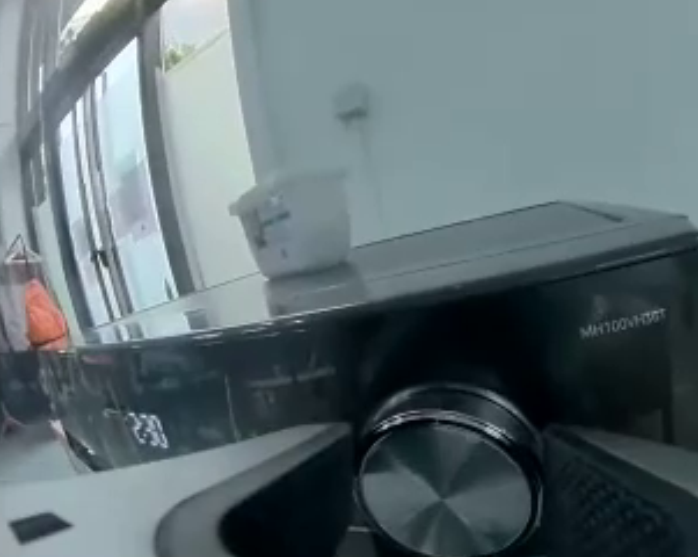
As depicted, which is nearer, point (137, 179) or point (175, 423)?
point (175, 423)

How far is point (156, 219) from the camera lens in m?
2.024

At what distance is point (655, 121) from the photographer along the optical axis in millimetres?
547

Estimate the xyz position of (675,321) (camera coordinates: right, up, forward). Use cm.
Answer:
(10.3, -1.6, 8.0)

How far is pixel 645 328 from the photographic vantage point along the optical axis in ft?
0.278

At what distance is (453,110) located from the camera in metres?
0.788

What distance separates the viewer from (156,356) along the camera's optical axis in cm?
18.5

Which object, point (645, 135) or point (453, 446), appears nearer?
point (453, 446)

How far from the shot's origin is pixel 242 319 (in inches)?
6.33

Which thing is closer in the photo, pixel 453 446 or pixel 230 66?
pixel 453 446

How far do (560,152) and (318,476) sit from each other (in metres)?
0.850

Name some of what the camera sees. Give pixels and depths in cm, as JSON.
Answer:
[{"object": "round metal dial", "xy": [451, 476], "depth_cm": 9.6}]

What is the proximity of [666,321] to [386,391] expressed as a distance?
101mm

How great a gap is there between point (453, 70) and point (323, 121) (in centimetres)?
39.9

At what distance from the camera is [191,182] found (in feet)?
5.953

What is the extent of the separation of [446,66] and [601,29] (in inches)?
15.64

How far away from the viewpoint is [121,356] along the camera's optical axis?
0.204 m

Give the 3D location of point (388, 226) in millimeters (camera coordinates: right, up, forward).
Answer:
(105, 143, 951)
